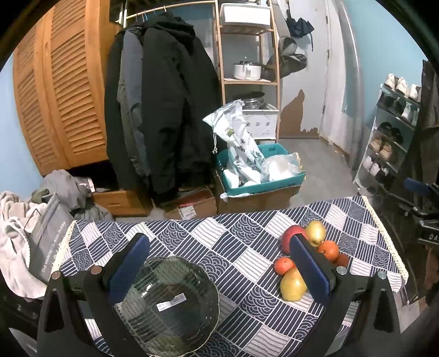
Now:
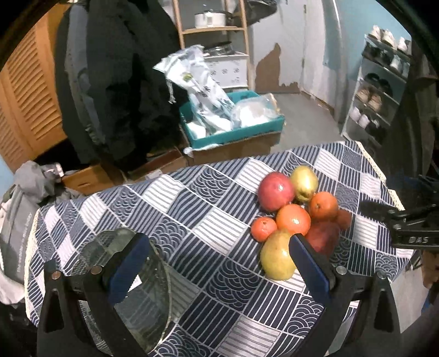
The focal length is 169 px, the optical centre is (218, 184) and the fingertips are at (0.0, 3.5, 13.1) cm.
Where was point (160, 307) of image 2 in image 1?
[202, 318]
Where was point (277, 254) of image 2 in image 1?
[292, 283]
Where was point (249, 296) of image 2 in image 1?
[269, 312]
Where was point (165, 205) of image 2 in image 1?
[210, 242]
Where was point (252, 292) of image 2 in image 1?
[271, 309]
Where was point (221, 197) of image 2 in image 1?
[254, 240]
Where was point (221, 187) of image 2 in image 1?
[254, 232]
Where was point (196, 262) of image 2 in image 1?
[234, 286]
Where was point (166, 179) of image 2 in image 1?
[211, 221]
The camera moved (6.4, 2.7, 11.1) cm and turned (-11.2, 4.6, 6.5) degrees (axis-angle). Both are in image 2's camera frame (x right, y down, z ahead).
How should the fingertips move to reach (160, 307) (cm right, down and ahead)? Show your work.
Same point in image 1: (202, 318)
Lens distortion: too large to triangulate
Estimated depth ≈ 20.9 cm
Right of the camera ≈ -9.4 cm
Down from the camera ≈ 20.1 cm
Offset = (right, down, depth) - fingertips = (-9.4, 20.1, 20.9) - (0.0, 3.5, 13.1) = (-9.4, 16.6, 7.8) cm
Between the fingers? no
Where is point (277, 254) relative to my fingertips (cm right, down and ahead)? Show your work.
Same point in image 1: (292, 283)
Lens distortion: too large to triangulate
Estimated depth ≈ 21.3 cm
Right of the camera ≈ 8.3 cm
Down from the camera ≈ 9.8 cm
Offset = (right, down, depth) - fingertips = (8.3, 9.8, 21.3) - (0.0, 3.5, 13.1) = (8.3, 6.3, 8.2) cm
Between the fingers? no
